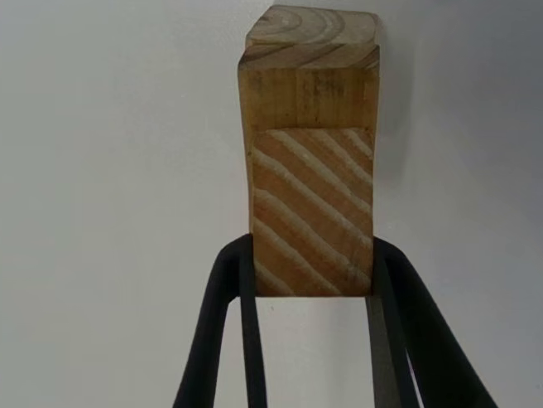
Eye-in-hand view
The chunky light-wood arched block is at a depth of 10.3 centimetres.
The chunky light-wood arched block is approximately 2.4 centimetres in width.
